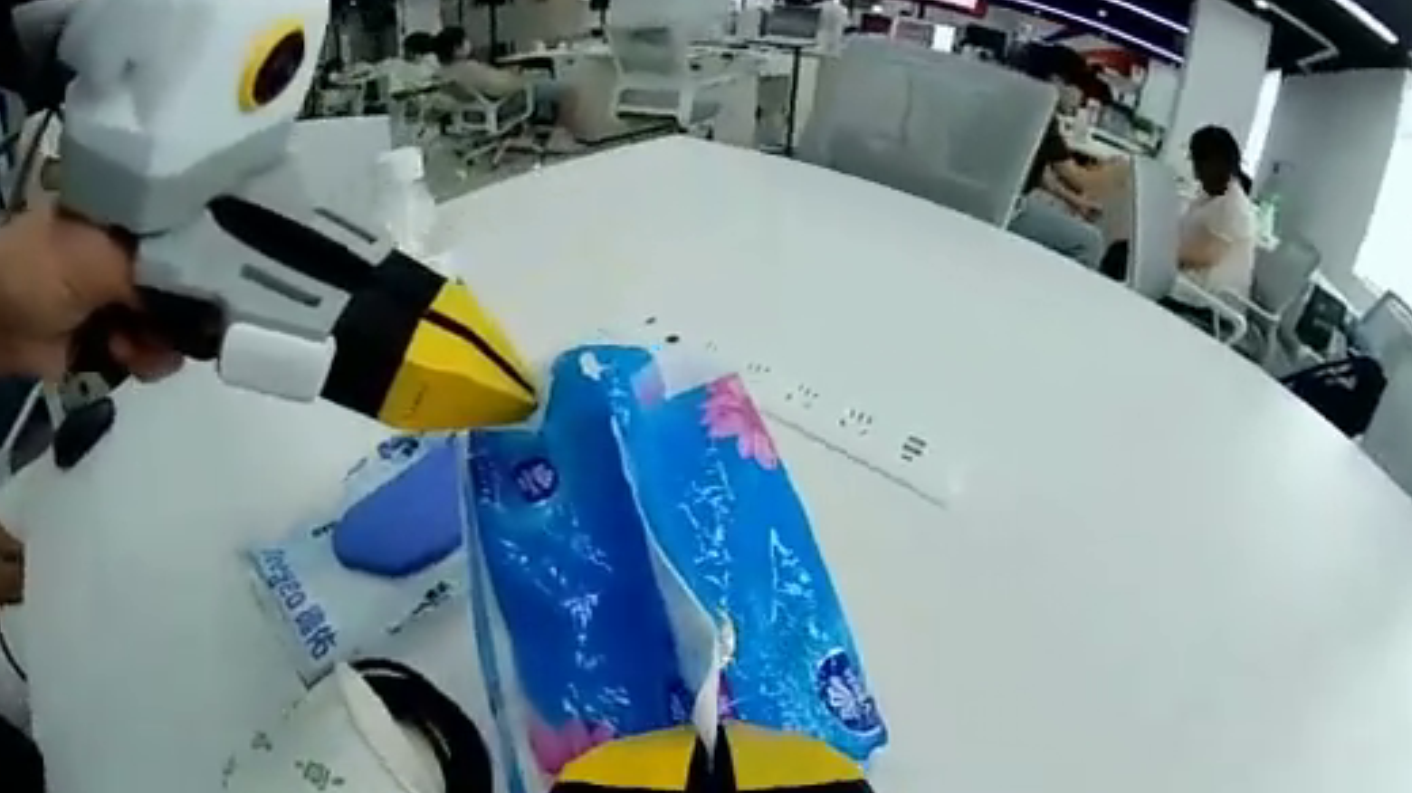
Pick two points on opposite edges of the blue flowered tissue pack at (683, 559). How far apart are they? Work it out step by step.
Real span ≈ 10.2 cm
Edges: (473, 596), (812, 537)
Apparent span = √((812 - 473)² + (596 - 537)²) = 344 px
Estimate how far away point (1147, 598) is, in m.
0.288
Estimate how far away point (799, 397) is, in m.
0.408
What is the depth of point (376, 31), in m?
3.430
